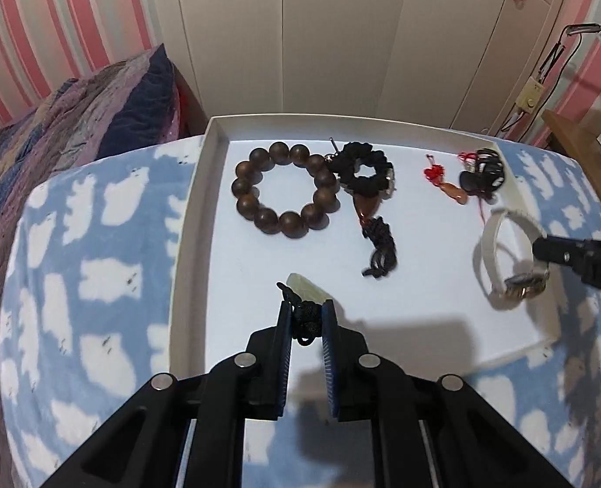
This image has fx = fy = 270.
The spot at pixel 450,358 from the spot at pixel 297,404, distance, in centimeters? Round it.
Approximately 13cm.
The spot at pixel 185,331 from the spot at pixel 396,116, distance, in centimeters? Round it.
Approximately 121cm.
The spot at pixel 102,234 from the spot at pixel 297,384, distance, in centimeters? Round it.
Approximately 22cm.
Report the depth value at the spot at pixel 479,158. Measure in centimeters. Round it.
Approximately 23cm.
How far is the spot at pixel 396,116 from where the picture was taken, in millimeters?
Approximately 1070mm.
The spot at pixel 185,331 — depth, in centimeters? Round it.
Approximately 17cm.
